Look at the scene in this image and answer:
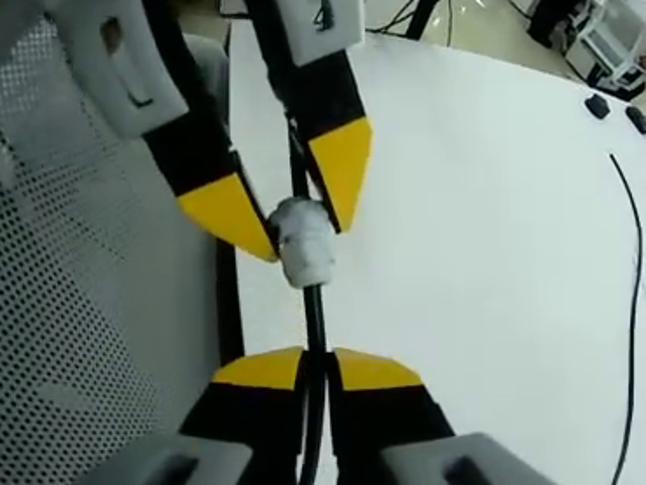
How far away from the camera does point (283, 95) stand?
96 mm

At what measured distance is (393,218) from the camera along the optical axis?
347 millimetres

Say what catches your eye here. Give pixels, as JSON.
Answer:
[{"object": "cable", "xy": [315, 328]}]

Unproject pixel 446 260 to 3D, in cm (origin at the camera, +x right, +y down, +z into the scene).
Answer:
(11.7, 1.9, 33.9)

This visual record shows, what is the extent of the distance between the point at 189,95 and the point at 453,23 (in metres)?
2.889

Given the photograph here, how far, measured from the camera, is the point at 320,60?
89mm

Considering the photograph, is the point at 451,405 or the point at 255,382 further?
the point at 451,405

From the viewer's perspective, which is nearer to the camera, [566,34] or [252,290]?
[252,290]

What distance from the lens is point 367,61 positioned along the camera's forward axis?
0.466 meters

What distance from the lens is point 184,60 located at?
0.084 meters

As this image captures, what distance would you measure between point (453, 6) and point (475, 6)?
41.1cm

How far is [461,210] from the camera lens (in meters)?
0.374

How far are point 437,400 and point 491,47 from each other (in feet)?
9.055

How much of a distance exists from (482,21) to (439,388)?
3205mm

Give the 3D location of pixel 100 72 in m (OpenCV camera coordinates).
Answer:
(-0.055, -0.040, 0.072)

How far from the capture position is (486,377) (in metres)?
0.290

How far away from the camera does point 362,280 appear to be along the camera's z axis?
309 mm

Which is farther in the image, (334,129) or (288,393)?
(334,129)
